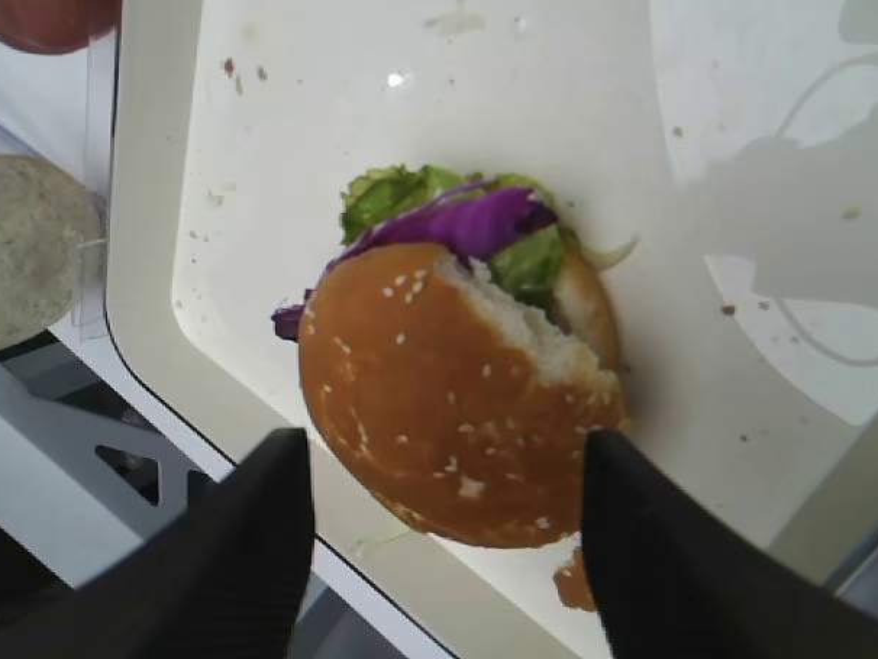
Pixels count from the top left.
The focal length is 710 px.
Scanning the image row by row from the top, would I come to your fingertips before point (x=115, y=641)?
yes
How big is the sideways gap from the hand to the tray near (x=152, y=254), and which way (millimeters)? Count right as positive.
-117
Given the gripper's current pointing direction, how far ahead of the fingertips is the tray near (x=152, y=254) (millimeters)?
172
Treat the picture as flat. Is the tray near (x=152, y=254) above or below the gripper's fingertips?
above
